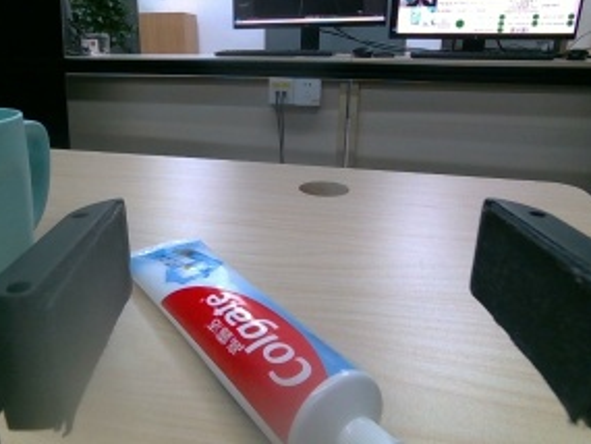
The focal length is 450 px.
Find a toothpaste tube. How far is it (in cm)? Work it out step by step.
Pixel: (249, 345)
Edge pixels: (230, 393), (291, 317)
Size in the image = sqrt((291 - 230)^2 + (393 - 317)^2) = 97 px
True size: about 3.5 cm
Distance = focal length * true size / size in the image = 450 * 3.5 / 97 = 16.2 cm
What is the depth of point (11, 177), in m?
0.232
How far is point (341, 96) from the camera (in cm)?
140.5
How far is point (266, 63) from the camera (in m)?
1.218
